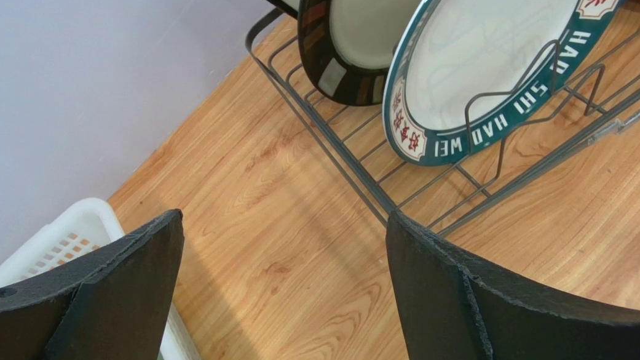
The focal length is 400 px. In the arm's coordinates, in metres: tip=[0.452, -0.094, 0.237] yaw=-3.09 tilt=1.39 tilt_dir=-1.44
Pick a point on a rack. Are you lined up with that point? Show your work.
Rack: pixel (330, 135)
Going straight down, the gripper lands at: (396, 315)
Gap right in the image ≈ -0.044 m
Gap up in the image ≈ 0.180 m
Image right, in the arm's axes = (cos(yaw), sin(yaw)) = (cos(-3.09), sin(-3.09)) = (-0.999, -0.052)
Image up, in the arm's axes = (-sin(yaw), cos(yaw)) = (0.052, -0.999)
Move = gap right × image right + gap up × image up = -0.044 × (-0.999, -0.052) + 0.180 × (0.052, -0.999) = (0.053, -0.178) m
Target = tip + move = (0.452, -0.094) + (0.053, -0.178) = (0.505, -0.272) m
Length of the move = √(0.053² + (-0.178)²) = 0.186 m
Lined up (within 0.02 m)? 0.186 ≥ 0.02, so no
